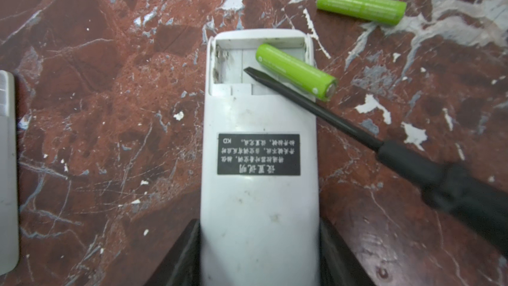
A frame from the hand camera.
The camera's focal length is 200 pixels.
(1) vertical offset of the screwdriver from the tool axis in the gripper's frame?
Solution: 39 millimeters up
